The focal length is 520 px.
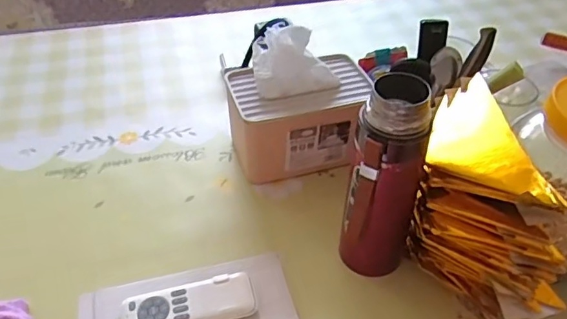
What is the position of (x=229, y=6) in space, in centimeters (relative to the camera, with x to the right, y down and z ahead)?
(-14.2, -40.1, 136.0)

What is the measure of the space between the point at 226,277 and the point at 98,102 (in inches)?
14.92

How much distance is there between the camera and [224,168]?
2.161 feet

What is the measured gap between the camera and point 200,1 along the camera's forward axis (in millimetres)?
1331

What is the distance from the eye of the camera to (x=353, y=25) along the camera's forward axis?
0.93 meters

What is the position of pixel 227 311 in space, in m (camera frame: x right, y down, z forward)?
(-0.053, 0.146, 0.495)

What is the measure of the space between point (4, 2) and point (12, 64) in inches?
21.57

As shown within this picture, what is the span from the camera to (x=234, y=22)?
3.006 feet

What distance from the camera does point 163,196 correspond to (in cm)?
62.3

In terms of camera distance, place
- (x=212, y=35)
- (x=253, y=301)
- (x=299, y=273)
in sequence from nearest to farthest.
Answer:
1. (x=253, y=301)
2. (x=299, y=273)
3. (x=212, y=35)

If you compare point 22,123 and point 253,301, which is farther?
point 22,123

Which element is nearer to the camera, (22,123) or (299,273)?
(299,273)

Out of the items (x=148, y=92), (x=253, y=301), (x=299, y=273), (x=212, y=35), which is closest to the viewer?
(x=253, y=301)

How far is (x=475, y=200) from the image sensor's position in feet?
1.54

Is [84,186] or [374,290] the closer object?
[374,290]

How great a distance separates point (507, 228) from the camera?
439 mm

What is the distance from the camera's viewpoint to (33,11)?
1265 mm

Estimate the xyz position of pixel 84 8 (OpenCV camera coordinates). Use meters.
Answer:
(-0.496, -0.377, 1.290)

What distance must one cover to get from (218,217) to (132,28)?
0.48 m

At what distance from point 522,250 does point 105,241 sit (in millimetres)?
425

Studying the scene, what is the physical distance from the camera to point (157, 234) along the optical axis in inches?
23.02

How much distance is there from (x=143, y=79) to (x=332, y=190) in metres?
0.36

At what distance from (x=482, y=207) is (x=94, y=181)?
17.59 inches
